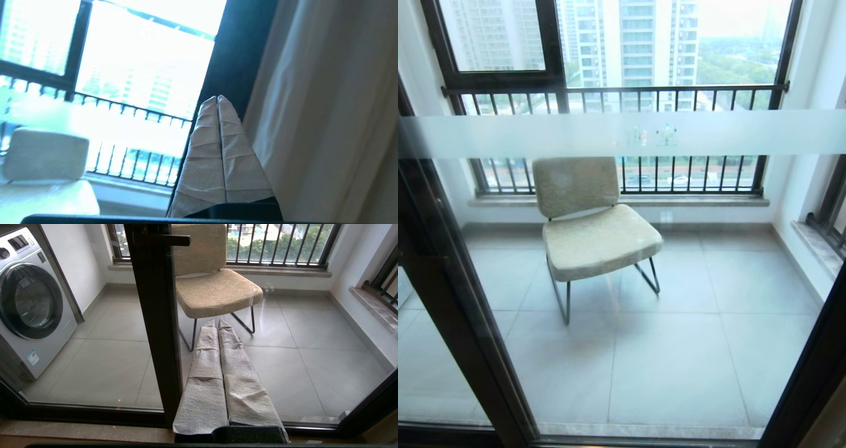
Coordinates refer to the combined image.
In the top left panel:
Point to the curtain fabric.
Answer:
(320, 108)

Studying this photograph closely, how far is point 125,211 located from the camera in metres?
1.63

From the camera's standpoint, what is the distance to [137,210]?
5.463ft
